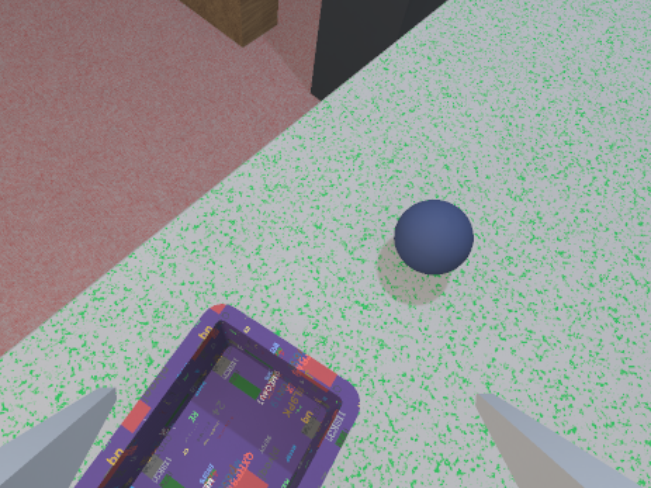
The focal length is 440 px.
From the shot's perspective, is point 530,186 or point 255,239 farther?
point 530,186

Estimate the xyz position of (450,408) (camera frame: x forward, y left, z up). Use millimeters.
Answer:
(238, -64, -86)

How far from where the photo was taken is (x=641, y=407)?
0.825ft

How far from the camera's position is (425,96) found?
12.99 inches

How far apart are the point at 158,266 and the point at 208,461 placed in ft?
0.356

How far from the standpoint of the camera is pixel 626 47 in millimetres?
378

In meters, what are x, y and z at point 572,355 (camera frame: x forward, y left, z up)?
(0.259, -0.136, -0.062)

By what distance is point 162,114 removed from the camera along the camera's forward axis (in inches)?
49.70

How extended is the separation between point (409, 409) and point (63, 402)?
17.8 cm

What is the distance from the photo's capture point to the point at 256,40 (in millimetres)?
1437

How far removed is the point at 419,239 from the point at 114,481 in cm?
17.8

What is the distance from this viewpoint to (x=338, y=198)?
283 mm

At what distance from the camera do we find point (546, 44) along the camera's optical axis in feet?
1.211

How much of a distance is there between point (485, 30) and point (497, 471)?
0.325m

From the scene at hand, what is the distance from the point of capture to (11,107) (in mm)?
1209
